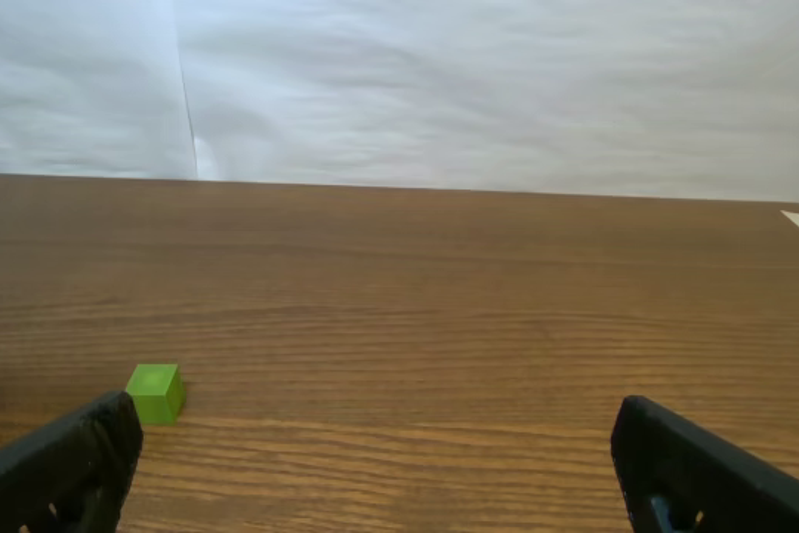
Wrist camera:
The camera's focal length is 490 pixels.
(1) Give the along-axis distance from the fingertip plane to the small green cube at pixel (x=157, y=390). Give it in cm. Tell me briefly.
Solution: 15.2 centimeters.
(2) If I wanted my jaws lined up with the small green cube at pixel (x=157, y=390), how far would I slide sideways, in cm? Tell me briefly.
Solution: It comes to 13.7 centimeters to the left.
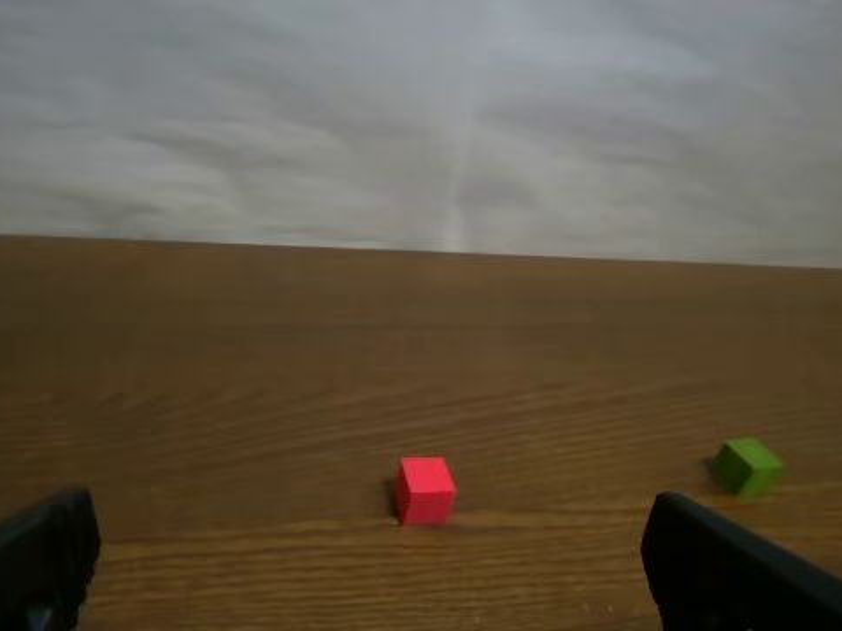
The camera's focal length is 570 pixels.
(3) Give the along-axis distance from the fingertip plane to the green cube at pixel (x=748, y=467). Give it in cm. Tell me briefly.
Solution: 23.1 centimeters.
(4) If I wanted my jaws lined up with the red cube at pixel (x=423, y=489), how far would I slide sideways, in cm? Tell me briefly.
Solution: It comes to 2.2 centimeters to the right.
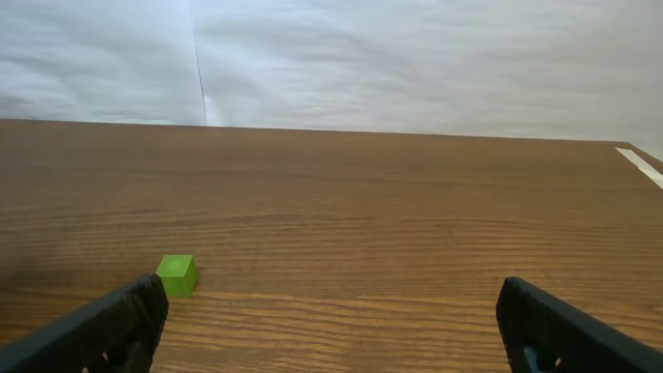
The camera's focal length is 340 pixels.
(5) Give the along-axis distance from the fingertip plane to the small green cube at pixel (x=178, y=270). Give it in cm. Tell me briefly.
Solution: 15.5 centimeters.
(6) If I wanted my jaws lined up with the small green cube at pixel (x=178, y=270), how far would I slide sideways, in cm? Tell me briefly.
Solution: It comes to 13.8 centimeters to the left.
